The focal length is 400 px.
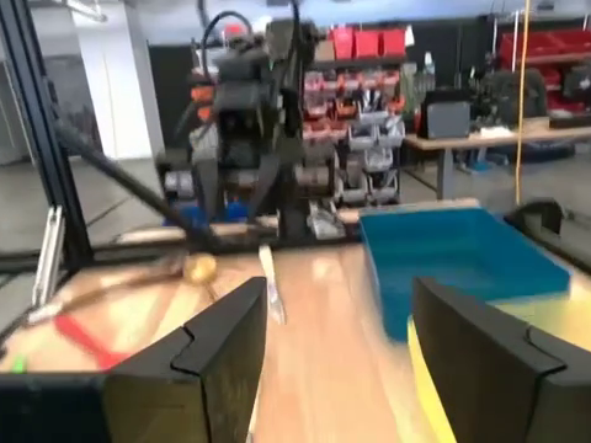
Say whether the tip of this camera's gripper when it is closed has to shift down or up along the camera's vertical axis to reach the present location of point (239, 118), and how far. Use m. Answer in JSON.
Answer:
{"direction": "up", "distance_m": 0.124}

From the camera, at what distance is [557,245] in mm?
568

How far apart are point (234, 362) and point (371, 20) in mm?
4848

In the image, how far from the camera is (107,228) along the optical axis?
134.06 inches

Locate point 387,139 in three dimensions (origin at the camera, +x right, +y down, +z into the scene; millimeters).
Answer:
(508, -452, 2186)

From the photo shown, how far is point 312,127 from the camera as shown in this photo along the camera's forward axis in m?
2.24

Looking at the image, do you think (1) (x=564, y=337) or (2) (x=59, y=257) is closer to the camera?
(1) (x=564, y=337)

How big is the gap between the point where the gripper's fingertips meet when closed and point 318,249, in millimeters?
552

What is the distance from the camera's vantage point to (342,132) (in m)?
2.25

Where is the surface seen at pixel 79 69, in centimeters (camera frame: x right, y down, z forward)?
(-248.9, -175.1, 456.4)

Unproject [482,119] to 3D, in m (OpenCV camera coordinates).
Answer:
(1.244, -0.677, 2.617)

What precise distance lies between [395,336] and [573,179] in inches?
159.99

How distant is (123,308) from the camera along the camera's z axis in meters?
0.52

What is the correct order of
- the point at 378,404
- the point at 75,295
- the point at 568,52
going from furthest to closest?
the point at 568,52, the point at 75,295, the point at 378,404

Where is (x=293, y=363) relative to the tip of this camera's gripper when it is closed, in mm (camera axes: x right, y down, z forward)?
(-14, 121, 280)

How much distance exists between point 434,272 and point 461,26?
457.3cm

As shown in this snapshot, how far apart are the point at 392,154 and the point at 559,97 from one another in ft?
7.24

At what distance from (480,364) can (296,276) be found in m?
0.50

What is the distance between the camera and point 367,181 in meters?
2.32

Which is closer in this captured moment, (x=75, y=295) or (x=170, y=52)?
(x=75, y=295)

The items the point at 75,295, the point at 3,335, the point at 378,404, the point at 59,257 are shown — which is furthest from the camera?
the point at 59,257

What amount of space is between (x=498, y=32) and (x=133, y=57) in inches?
159.26

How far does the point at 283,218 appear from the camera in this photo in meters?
0.66

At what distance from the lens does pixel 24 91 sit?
0.56 m

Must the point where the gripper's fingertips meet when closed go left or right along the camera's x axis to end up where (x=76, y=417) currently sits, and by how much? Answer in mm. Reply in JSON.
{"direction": "left", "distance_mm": 31}

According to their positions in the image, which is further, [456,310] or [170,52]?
[170,52]

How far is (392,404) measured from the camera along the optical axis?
0.33 m
